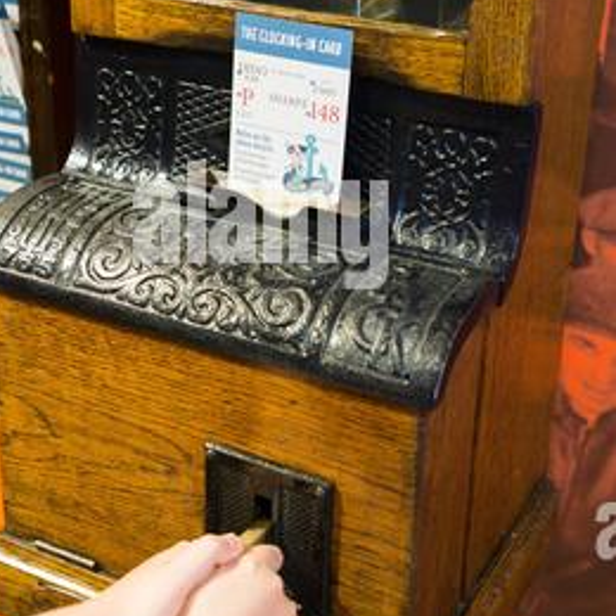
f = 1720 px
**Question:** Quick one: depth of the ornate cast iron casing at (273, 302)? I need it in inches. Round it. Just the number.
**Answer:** 44

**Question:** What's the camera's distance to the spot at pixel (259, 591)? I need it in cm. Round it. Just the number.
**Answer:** 109

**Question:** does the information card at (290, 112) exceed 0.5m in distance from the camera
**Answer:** Yes

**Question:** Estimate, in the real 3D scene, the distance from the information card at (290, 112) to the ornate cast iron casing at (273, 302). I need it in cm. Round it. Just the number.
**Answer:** 13

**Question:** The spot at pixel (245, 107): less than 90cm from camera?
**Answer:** No

